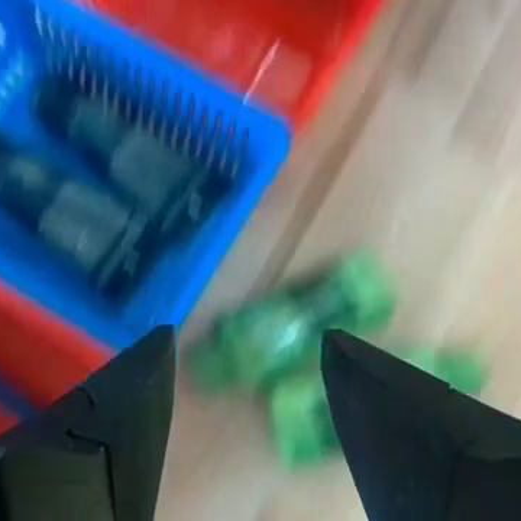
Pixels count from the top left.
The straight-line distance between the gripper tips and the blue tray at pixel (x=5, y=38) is 199 mm.
